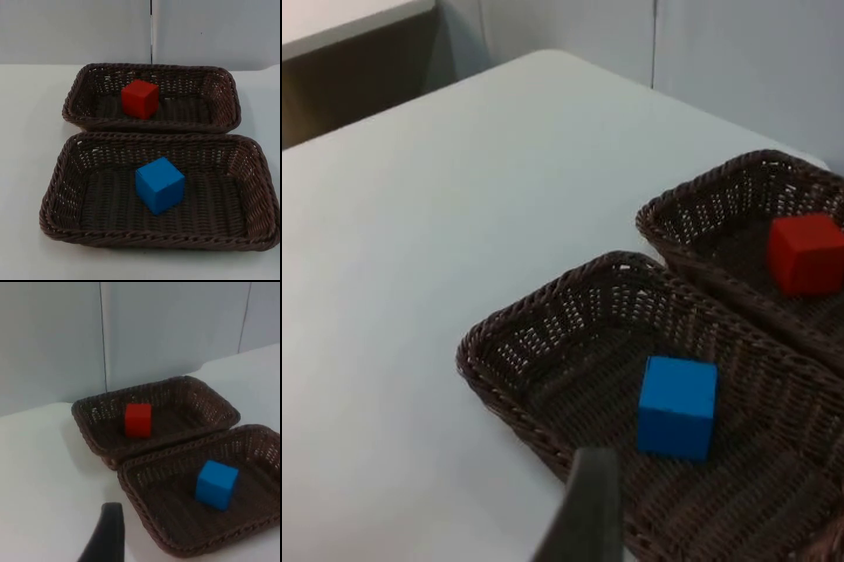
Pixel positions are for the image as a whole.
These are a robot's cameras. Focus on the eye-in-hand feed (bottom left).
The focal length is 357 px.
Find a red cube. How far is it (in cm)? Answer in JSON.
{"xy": [139, 419], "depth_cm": 68.2}
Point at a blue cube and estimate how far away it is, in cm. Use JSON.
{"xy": [215, 484], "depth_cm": 54.4}
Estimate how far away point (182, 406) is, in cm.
79.0
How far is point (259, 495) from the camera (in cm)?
58.6
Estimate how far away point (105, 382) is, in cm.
89.6
